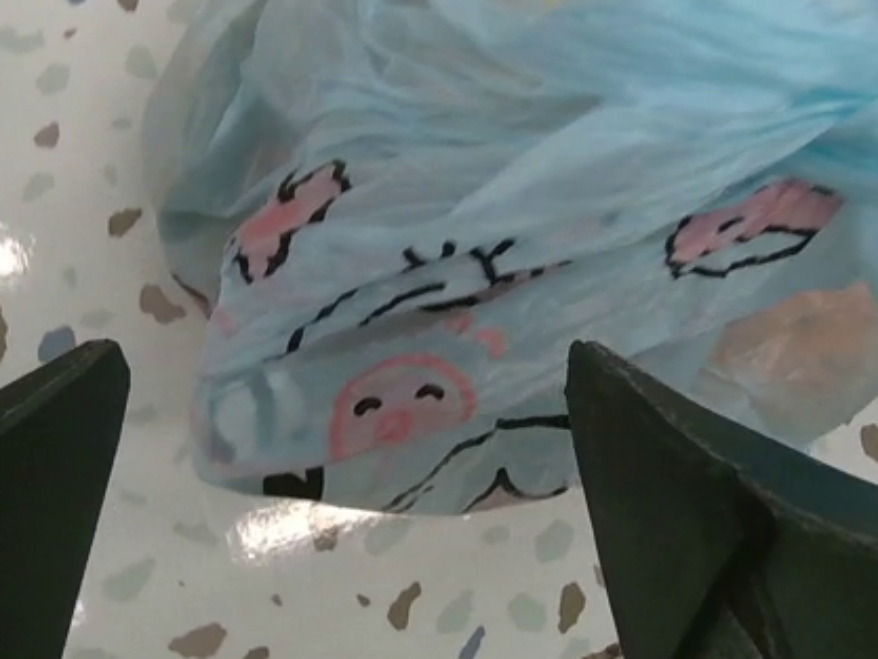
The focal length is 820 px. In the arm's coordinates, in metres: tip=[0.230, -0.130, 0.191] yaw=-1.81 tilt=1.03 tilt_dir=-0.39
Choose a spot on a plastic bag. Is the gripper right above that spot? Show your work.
Plastic bag: pixel (432, 171)
Where the gripper would land: (306, 355)
Offset right in the image ≈ 0.023 m
Offset up in the image ≈ 0.040 m
Image right, in the arm's axes = (cos(yaw), sin(yaw)) = (cos(-1.81), sin(-1.81)) = (-0.237, -0.972)
Image up, in the arm's axes = (-sin(yaw), cos(yaw)) = (0.972, -0.237)
Move = offset right × image right + offset up × image up = 0.023 × (-0.237, -0.972) + 0.040 × (0.972, -0.237) = (0.033, -0.032) m
Goal = tip + move = (0.230, -0.130) + (0.033, -0.032) = (0.263, -0.162) m
Distance to move = √(0.033² + (-0.032)²) = 0.046 m
Lined up (within 0.02 m)? 0.046 ≥ 0.02, so no
